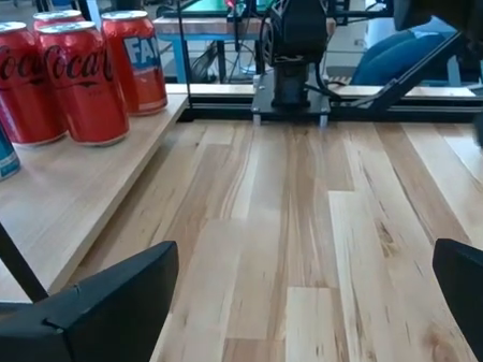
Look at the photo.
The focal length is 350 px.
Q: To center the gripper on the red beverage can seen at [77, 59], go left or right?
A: left
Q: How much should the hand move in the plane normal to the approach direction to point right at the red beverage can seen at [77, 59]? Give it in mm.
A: left 209, up 66
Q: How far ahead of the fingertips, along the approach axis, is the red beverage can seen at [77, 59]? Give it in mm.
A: 270
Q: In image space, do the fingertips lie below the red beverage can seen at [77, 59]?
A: yes
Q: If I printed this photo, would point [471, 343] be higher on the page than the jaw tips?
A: no
